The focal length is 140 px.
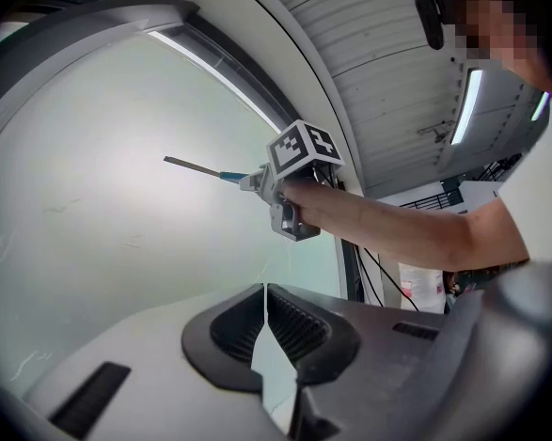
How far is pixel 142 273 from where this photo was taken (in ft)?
0.511

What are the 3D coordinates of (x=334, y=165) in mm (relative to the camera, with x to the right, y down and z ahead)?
(82, -76, 184)

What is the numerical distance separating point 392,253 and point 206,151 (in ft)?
1.363

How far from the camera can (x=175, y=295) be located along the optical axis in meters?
0.188

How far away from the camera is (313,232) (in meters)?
0.230

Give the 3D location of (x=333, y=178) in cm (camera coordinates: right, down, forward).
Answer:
(8.5, -6.2, 20.0)

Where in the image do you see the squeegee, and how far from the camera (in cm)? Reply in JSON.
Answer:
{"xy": [196, 167], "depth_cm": 27.5}

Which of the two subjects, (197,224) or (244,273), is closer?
(197,224)

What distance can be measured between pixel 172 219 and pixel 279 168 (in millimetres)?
203

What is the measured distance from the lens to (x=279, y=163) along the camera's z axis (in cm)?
18.5

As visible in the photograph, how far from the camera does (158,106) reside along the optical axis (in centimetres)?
20.6

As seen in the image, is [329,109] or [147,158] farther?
[329,109]

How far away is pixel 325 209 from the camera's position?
0.190 m

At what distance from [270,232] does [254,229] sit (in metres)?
0.072

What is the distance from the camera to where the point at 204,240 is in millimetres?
261

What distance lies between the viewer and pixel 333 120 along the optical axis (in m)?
1.197

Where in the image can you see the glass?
[107, 213]

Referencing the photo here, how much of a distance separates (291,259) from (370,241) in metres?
0.372
